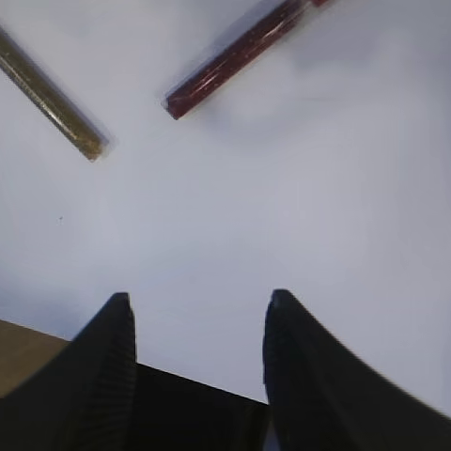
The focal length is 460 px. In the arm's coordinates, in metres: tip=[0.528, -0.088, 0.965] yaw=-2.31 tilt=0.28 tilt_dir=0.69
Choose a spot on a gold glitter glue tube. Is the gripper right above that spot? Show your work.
Gold glitter glue tube: at (2, 49)
Spot straight below the gripper: (270, 145)
Offset right in the picture ≈ -0.165 m
Offset up in the picture ≈ 0.051 m
Picture right, in the arm's axes = (cos(yaw), sin(yaw)) = (cos(-2.31), sin(-2.31)) = (-0.674, -0.739)
Picture up, in the arm's axes = (-sin(yaw), cos(yaw)) = (0.739, -0.674)
Move = offset right × picture right + offset up × picture up = -0.165 × (-0.674, -0.739) + 0.051 × (0.739, -0.674) = (0.149, 0.088) m
Goal = tip + move = (0.528, -0.088) + (0.149, 0.088) = (0.677, 0.000) m
Length of the move = √(0.149² + 0.088²) = 0.173 m
Lined up (within 0.02 m)? 0.173 ≥ 0.02, so no
